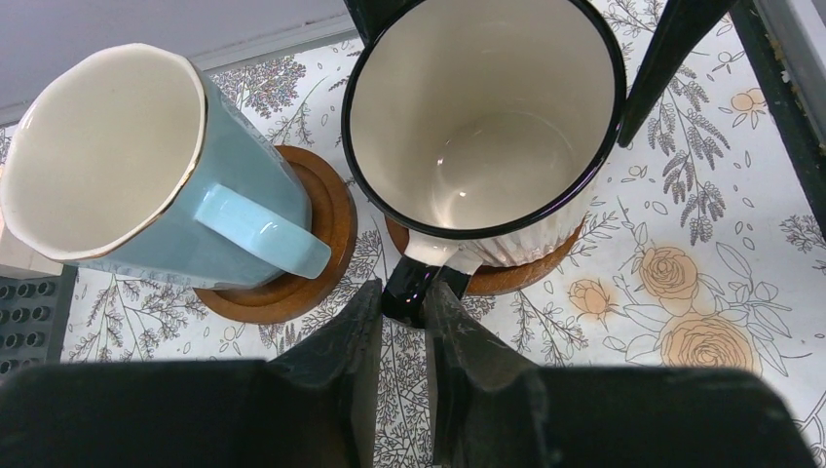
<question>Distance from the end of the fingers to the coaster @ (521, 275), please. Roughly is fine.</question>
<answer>3 inches</answer>
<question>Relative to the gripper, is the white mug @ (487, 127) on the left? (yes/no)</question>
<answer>no</answer>
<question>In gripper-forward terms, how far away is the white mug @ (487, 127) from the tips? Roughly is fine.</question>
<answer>3 inches</answer>
